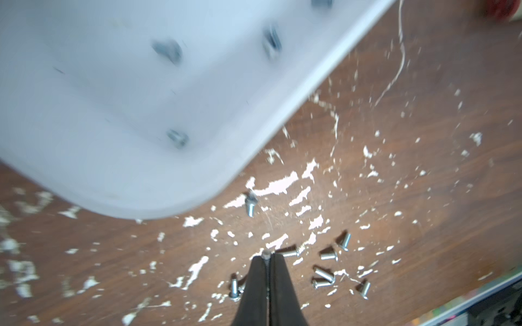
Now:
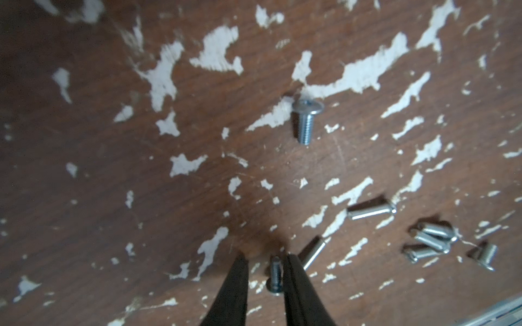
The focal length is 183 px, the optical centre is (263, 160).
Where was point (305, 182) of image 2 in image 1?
[251, 234]
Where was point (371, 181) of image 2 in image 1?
[287, 236]
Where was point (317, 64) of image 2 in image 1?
[257, 182]
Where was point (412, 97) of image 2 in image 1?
[303, 197]
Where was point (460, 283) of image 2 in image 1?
[357, 311]
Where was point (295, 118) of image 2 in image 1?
[246, 203]
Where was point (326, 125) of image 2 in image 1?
[262, 207]
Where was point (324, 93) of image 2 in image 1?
[260, 193]
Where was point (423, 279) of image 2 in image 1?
[330, 305]
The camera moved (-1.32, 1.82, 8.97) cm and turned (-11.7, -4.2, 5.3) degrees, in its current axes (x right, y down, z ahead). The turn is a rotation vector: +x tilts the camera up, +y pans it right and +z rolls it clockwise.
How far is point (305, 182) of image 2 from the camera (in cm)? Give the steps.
In image 1: (251, 234)
Lens distortion: small
With the camera's turn undone = (251, 234) rotated by (11.7, 4.2, -5.3) degrees = (270, 193)
Parallax in x = 270 − 305 = -35 px
Pixels from centre = 270 − 263 = 7 px
Depth = (focal length × move right − pixels from centre × move ahead) ÷ parallax = (183 × (-1.32) − 7 × 8.97) ÷ (-35) = (-241.56 − 62.79) ÷ (-35) = -304.35 ÷ (-35) = 8.7 cm
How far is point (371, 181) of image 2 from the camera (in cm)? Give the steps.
In image 1: (287, 236)
Lens distortion: small
With the camera's turn undone = (287, 236) rotated by (11.7, 4.2, -5.3) degrees = (304, 193)
Parallax in x = 304 − 371 = -67 px
Pixels from centre = 304 − 263 = 41 px
Depth = (focal length × move right − pixels from centre × move ahead) ÷ parallax = (183 × (-1.32) − 41 × 8.97) ÷ (-67) = (-241.56 − 367.77) ÷ (-67) = -609.33 ÷ (-67) = 9.1 cm
